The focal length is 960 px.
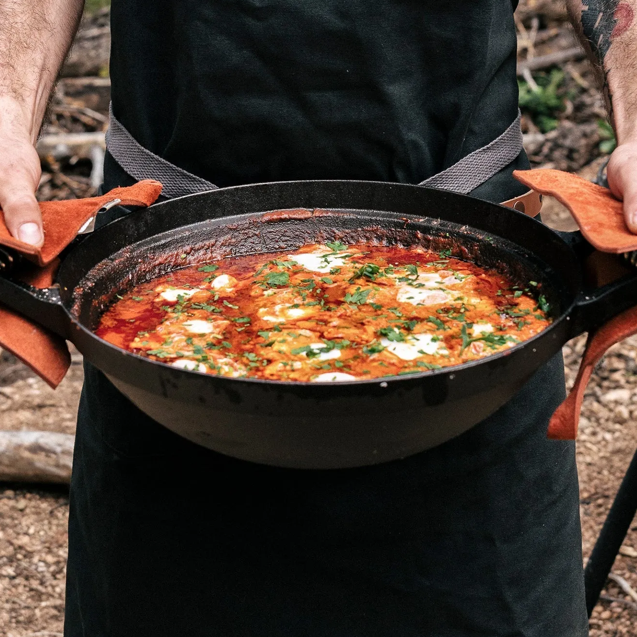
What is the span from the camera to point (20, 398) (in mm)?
4842

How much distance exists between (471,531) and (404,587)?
198mm

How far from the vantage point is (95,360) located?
1.43 metres

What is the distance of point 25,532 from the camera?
407 centimetres

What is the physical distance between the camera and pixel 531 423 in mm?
2164

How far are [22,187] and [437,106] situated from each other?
94 centimetres

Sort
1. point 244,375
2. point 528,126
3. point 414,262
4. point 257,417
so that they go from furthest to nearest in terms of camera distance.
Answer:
point 528,126 > point 414,262 > point 244,375 > point 257,417

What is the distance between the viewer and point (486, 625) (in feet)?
7.15

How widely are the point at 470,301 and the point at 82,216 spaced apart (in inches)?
29.3

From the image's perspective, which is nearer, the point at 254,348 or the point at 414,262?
the point at 254,348

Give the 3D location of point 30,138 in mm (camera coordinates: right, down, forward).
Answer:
(-603, -377, 2002)

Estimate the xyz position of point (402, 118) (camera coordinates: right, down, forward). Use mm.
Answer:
(185, -441, 2101)

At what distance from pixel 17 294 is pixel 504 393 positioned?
2.54 ft

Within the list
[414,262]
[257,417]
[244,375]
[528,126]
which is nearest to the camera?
[257,417]

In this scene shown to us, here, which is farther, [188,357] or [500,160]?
[500,160]

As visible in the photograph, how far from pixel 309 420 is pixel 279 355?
0.34 meters

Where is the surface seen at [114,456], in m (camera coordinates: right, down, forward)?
(-0.47, 0.31, 2.19)

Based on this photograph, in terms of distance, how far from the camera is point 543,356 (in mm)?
1409

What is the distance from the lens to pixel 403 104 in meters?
2.10

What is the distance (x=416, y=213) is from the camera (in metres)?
2.04

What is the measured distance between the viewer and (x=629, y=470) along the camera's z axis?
3.14 metres

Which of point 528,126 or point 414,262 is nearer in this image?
point 414,262

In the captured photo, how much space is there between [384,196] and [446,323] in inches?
15.6
